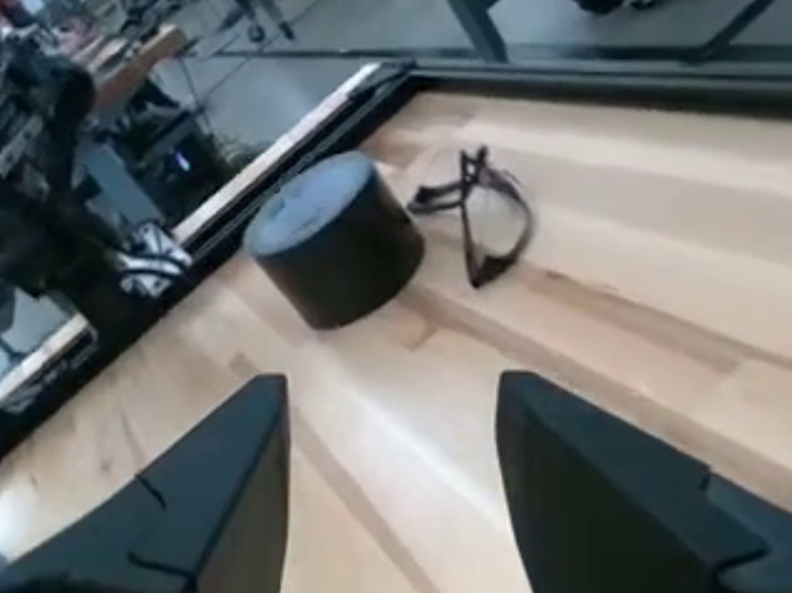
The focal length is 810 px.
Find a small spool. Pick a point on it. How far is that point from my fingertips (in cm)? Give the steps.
Where the fingertips would meet: pixel (394, 414), depth ≈ 10.9 cm
Small spool: pixel (333, 244), depth ≈ 51.6 cm
Ahead = object depth − fingertip depth = 51.6 − 10.9 = 40.7 cm
Right of the fingertips ≈ 0.1 cm
Down from the fingertips ≈ -3.9 cm
Straight-line distance = √(ahead² + right² + down²) = √(40.7² + 0.1² + (-3.9)²) = 40.9 cm
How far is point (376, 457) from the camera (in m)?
0.431
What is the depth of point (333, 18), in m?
4.608
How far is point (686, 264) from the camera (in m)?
0.402
